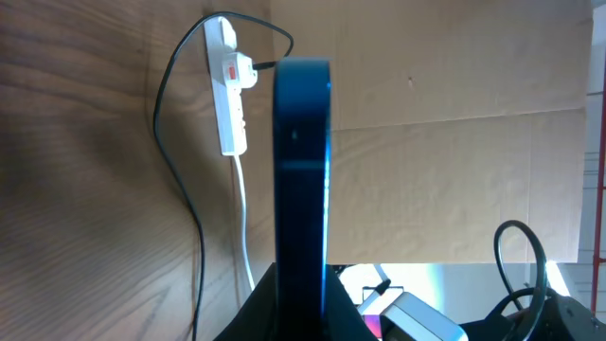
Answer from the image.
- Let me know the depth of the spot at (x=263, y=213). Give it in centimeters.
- 68.4 cm
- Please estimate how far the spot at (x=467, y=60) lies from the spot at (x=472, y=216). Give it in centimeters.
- 42.5 cm
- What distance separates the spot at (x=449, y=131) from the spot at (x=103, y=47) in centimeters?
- 80.4 cm
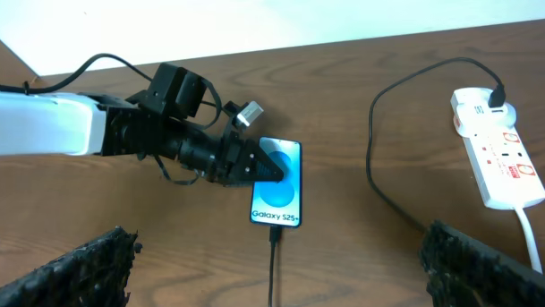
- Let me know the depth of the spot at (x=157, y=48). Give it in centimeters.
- 75.5 cm
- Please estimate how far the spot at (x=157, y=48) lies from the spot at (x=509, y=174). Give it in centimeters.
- 78.0 cm
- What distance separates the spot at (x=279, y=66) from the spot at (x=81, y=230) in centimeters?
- 52.3 cm
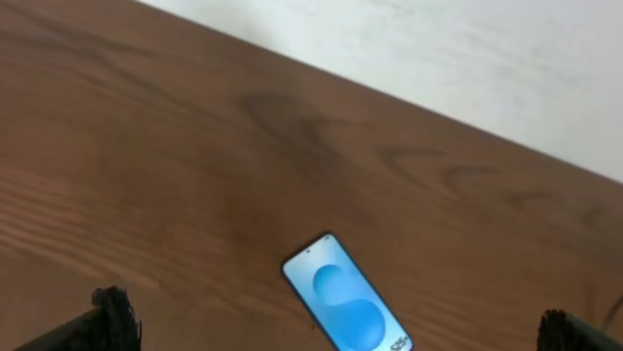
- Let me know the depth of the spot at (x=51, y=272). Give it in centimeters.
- 42.6 cm
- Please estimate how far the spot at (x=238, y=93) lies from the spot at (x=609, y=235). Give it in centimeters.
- 58.7 cm
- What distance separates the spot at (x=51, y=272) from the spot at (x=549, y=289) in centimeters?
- 58.3 cm
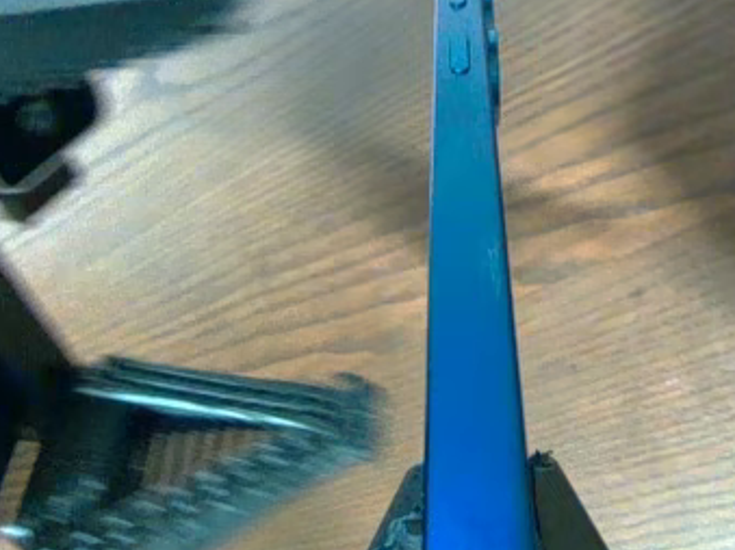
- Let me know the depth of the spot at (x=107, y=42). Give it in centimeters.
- 9.2 cm
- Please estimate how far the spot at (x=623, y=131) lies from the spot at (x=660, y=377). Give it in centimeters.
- 10.2 cm
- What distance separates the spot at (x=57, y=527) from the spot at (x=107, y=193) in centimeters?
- 41.3 cm
